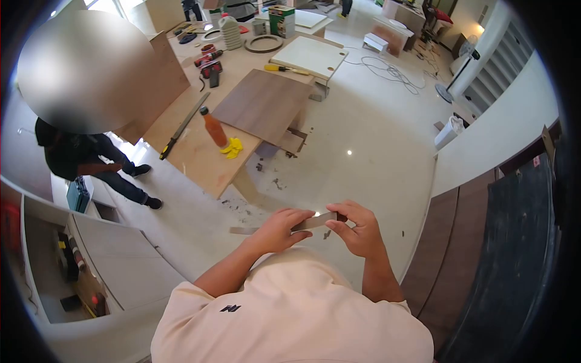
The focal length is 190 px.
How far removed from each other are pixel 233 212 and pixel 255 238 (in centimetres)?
108.4

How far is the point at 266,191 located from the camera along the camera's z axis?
57.35 inches

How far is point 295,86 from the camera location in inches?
30.74

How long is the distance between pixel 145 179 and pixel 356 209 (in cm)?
189.8

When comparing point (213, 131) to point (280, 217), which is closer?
point (280, 217)

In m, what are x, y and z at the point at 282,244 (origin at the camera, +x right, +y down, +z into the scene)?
(-0.003, 0.130, 0.381)

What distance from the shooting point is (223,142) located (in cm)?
70.6

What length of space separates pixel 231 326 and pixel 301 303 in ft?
0.368

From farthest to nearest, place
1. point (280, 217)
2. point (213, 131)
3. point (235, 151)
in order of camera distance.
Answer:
1. point (235, 151)
2. point (213, 131)
3. point (280, 217)

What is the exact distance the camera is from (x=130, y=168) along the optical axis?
4.488ft

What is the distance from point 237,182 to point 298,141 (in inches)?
25.72

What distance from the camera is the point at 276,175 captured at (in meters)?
1.485

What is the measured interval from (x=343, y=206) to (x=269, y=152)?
1.280 m

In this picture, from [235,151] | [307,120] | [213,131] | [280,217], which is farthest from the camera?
[307,120]

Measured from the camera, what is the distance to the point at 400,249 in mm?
1314

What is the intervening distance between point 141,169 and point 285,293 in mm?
1882

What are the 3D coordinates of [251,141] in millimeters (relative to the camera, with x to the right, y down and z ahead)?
(-128, -168, 724)

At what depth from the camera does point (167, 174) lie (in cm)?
150.0

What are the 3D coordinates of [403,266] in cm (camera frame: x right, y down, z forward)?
(102.9, 71.6, 124.4)

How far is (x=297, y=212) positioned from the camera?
0.394 metres

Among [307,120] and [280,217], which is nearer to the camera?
[280,217]

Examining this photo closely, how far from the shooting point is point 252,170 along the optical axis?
1486mm
